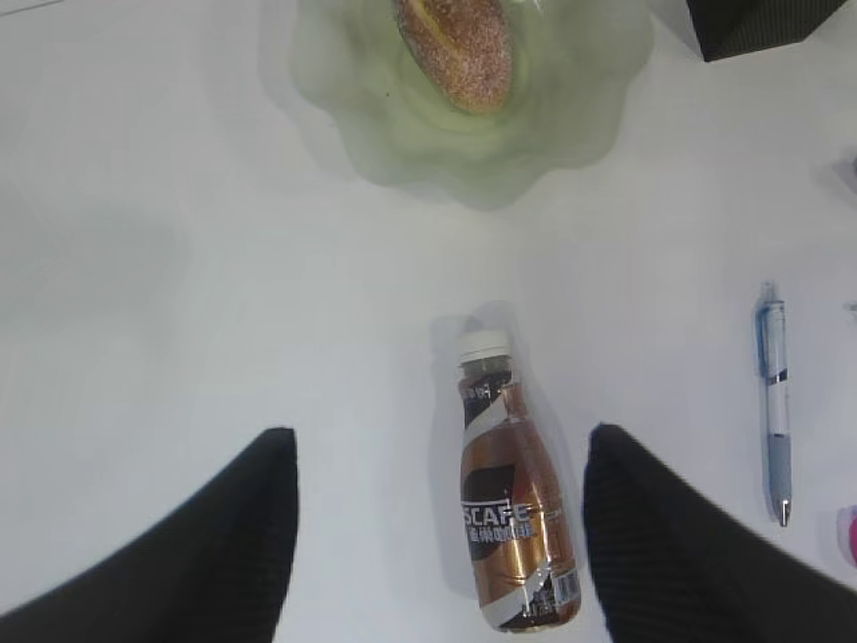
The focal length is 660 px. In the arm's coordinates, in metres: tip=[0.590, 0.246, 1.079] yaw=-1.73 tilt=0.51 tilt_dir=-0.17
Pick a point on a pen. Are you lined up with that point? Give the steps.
Pen: pixel (774, 369)
Going straight down, the gripper lands at: (430, 418)
Error right in the picture ≈ 0.215 m
Error up in the picture ≈ 0.035 m
Picture right, in the arm's axes = (cos(yaw), sin(yaw)) = (cos(-1.73), sin(-1.73)) = (-0.159, -0.987)
Picture up, in the arm's axes = (-sin(yaw), cos(yaw)) = (0.987, -0.159)
Move = error right * picture right + error up * picture up = 0.215 * (-0.159, -0.987) + 0.035 * (0.987, -0.159) = (0.000, -0.218) m
New position = tip + move = (0.590, 0.246) + (0.000, -0.218) = (0.590, 0.028) m
Length of the move = sqrt(0.000^2 + (-0.218)^2) = 0.218 m
Lined up (within 0.02 m)? 0.218 >= 0.02, so no
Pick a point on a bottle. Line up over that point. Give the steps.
Bottle: pixel (516, 521)
Going straight down, the gripper lands at: (430, 418)
Error right in the picture ≈ 0.047 m
Error up in the picture ≈ -0.052 m
Picture right, in the arm's axes = (cos(yaw), sin(yaw)) = (cos(-1.73), sin(-1.73)) = (-0.159, -0.987)
Picture up, in the arm's axes = (-sin(yaw), cos(yaw)) = (0.987, -0.159)
Move = error right * picture right + error up * picture up = 0.047 * (-0.159, -0.987) + (-0.052) * (0.987, -0.159) = (-0.059, -0.038) m
New position = tip + move = (0.590, 0.246) + (-0.059, -0.038) = (0.531, 0.208) m
Length of the move = sqrt((-0.059)^2 + (-0.038)^2) = 0.070 m
Lined up before the move (within 0.02 m)? 0.070 >= 0.02, so no
